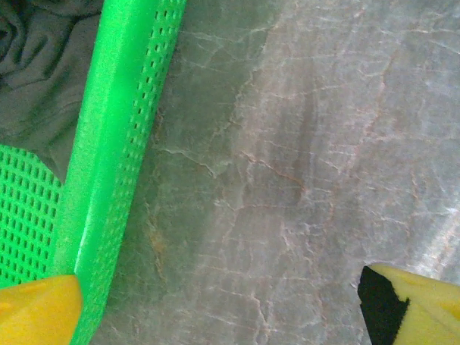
The left-right offset of the cloth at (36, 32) with respect to the end effector is 10.6 centimetres left.
Only counting the approach direction, the cloth is forward of the fingertip plane by 11.9 centimetres.
